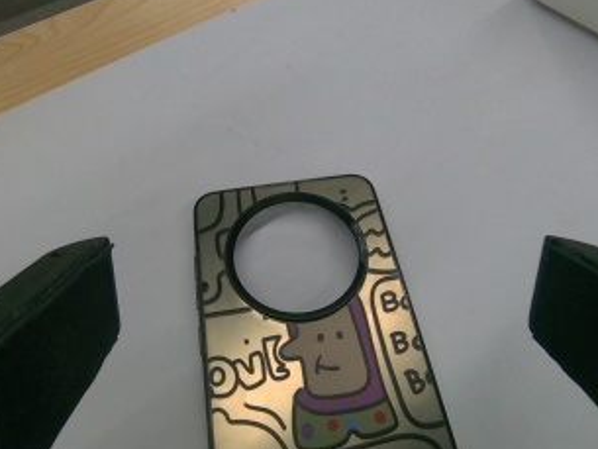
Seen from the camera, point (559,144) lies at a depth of 0.217 metres.
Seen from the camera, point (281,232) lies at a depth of 0.188 metres.
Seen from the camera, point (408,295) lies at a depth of 0.176 metres.
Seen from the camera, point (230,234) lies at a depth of 0.173 metres.
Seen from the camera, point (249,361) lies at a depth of 0.150 metres.
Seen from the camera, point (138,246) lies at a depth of 0.182 metres.
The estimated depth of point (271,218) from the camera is 0.191 metres.
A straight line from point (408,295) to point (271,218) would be 0.067 metres long.
